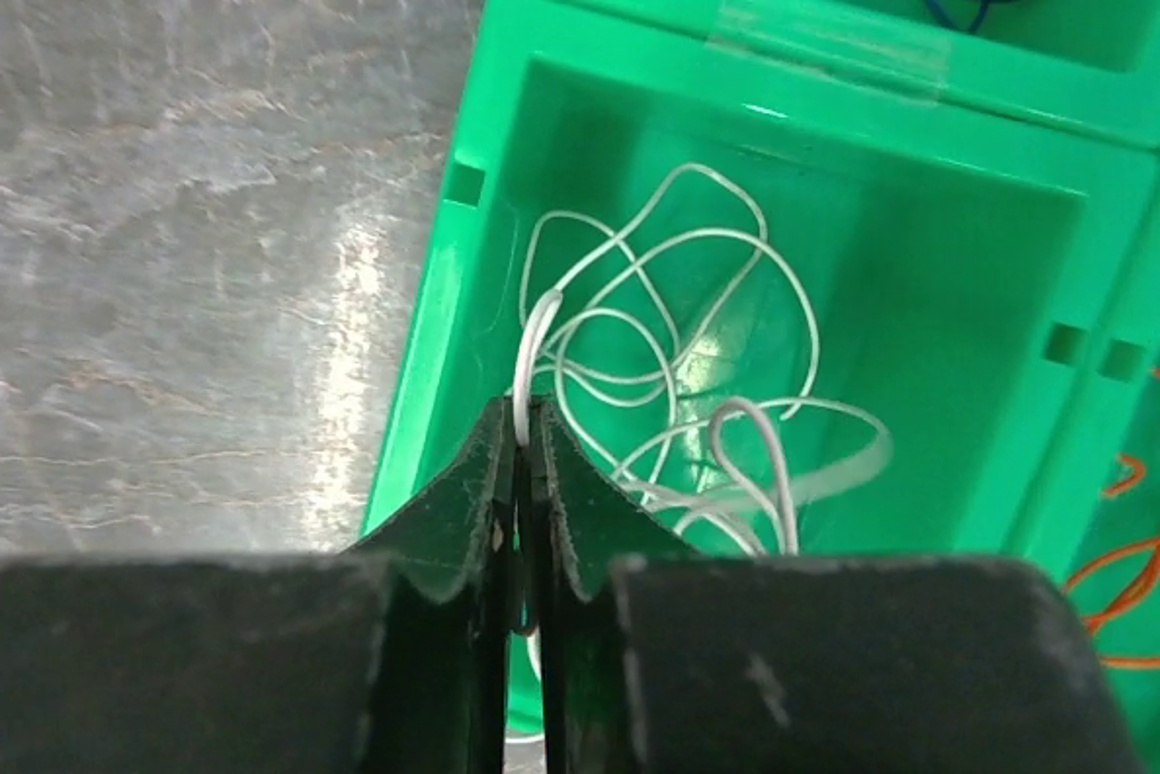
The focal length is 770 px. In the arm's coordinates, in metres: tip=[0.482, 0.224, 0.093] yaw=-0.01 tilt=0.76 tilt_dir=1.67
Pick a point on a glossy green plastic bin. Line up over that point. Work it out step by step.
Glossy green plastic bin: at (1096, 81)
Where the gripper would land: (520, 419)
Offset right in the picture ≈ 0.098 m
Offset up in the picture ≈ 0.060 m
Picture right, in the arm's axes = (cos(yaw), sin(yaw)) = (cos(-0.01), sin(-0.01)) = (1.000, -0.010)
Picture up, in the arm's axes = (-sin(yaw), cos(yaw)) = (0.010, 1.000)
Move = offset right * picture right + offset up * picture up = 0.098 * (1.000, -0.010) + 0.060 * (0.010, 1.000) = (0.099, 0.059) m
New position = tip + move = (0.482, 0.224) + (0.099, 0.059) = (0.581, 0.283) m
Length of the move = sqrt(0.099^2 + 0.059^2) = 0.115 m
Lined up before the move (within 0.02 m)? 0.115 >= 0.02, so no
